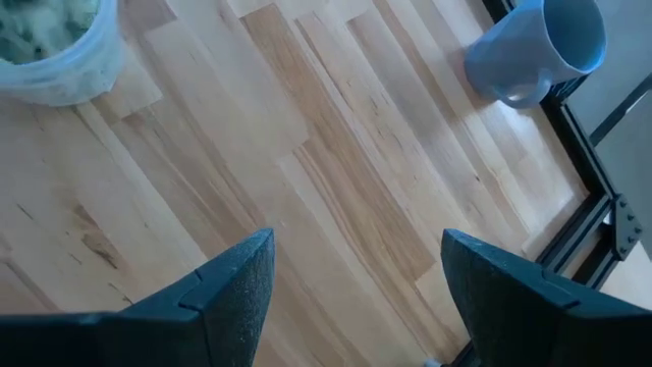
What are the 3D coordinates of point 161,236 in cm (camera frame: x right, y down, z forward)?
(-12.5, 3.8, 24.4)

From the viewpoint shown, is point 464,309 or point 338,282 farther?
point 338,282

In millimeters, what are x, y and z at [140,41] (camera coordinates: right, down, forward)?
(-147, -110, 252)

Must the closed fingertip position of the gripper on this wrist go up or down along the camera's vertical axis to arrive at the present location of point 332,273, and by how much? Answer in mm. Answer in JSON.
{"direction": "down", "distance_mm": 60}

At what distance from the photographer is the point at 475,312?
0.087 metres

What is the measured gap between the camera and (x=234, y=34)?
0.918 feet

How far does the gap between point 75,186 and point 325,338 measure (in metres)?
0.223

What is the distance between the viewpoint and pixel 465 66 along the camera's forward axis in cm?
37.0

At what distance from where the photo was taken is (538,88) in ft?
0.958

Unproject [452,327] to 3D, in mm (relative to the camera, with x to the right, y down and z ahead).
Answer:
(122, 144, 330)

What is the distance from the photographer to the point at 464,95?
368 millimetres

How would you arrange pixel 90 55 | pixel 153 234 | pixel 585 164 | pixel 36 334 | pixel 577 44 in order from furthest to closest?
pixel 585 164 > pixel 577 44 > pixel 153 234 > pixel 90 55 > pixel 36 334

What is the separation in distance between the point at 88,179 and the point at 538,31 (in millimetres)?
376

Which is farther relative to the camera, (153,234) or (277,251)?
(277,251)

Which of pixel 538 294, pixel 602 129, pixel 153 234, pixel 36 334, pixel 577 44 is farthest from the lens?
pixel 602 129

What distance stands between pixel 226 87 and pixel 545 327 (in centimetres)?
26.8

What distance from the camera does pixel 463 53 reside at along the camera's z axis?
374 millimetres

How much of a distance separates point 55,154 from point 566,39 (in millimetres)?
448

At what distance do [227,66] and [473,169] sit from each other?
26.9cm

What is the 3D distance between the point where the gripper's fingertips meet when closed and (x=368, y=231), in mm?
201

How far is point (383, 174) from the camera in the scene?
319 mm

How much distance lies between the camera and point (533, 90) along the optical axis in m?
0.306

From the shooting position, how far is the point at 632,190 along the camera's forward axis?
46.8 centimetres

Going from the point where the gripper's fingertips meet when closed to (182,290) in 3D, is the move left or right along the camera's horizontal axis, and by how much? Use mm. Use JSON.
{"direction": "left", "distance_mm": 40}

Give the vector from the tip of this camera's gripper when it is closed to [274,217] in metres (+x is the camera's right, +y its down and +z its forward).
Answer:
(-0.058, 0.009, 0.167)
